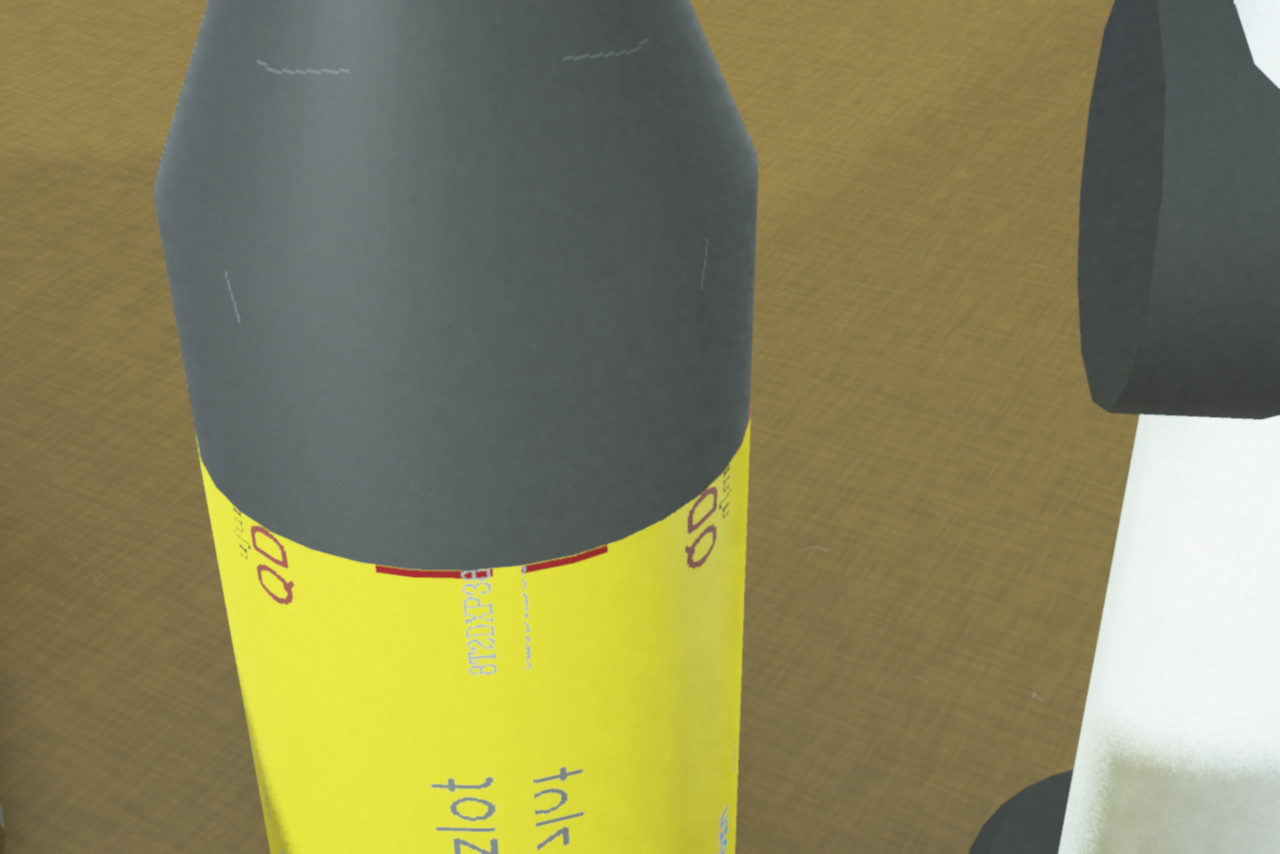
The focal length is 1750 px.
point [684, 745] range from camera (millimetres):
245
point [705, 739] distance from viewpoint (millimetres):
250
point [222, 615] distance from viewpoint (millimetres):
436
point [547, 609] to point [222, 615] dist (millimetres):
239
